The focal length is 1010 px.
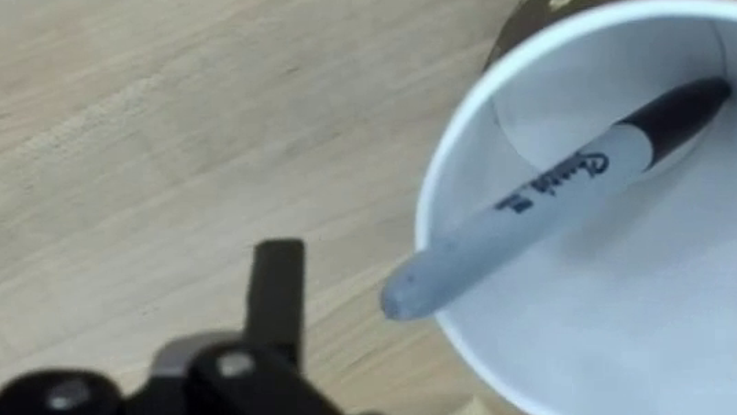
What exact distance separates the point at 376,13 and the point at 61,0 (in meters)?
0.09

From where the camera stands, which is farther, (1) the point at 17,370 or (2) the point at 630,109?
(1) the point at 17,370

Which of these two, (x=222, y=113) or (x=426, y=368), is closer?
(x=222, y=113)

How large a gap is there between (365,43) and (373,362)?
105 mm

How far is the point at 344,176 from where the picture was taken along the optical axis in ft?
0.99

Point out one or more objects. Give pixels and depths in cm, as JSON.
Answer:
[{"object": "marker", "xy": [546, 206], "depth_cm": 20.3}]

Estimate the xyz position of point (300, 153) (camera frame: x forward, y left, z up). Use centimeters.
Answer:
(30.0, 2.0, 1.6)

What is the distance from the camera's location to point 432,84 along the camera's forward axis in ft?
0.94

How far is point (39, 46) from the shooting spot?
29.5 centimetres

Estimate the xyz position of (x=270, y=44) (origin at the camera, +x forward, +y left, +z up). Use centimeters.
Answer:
(28.8, 2.8, 4.7)

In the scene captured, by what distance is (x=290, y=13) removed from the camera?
283mm

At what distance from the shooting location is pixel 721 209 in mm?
246

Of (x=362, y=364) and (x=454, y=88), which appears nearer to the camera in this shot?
(x=454, y=88)

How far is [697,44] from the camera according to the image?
0.864ft

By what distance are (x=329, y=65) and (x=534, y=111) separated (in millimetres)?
60

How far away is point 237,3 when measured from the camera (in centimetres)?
28.3

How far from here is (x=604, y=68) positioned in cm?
27.6

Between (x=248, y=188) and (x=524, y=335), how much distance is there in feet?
0.39
